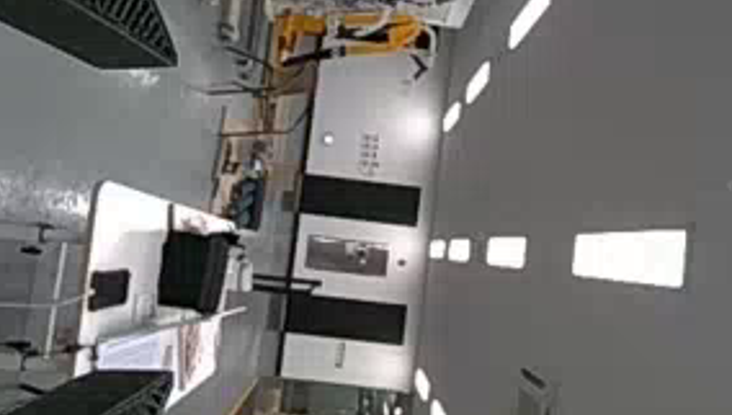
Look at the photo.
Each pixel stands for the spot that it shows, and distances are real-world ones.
distance from point (300, 264) to point (88, 104) is roughly 6.26 metres
In the depth comparison of point (88, 104) and point (259, 179), the closer one is point (88, 104).
Measured from the camera, point (542, 328) is 4.10 metres away.
The range from the camera to point (622, 161) is 3.26 metres.
Between point (542, 328) and point (511, 256), the distance is 1.04 metres.
The estimated distance from point (722, 292) to point (622, 161) is 1.20 metres.
From where the picture was taken, point (511, 256) is about 5.03 metres away.
Seen from the camera, point (300, 264) lies further off than point (722, 292) by about 6.29 metres.
